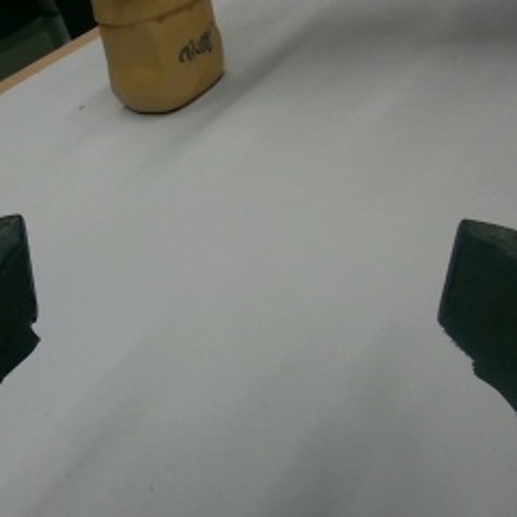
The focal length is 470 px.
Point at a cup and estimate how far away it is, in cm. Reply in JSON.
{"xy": [164, 54], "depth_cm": 29.4}
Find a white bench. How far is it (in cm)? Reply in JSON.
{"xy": [266, 268], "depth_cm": 19.7}
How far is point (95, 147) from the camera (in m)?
0.310
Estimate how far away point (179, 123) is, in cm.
30.7
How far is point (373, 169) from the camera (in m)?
0.227
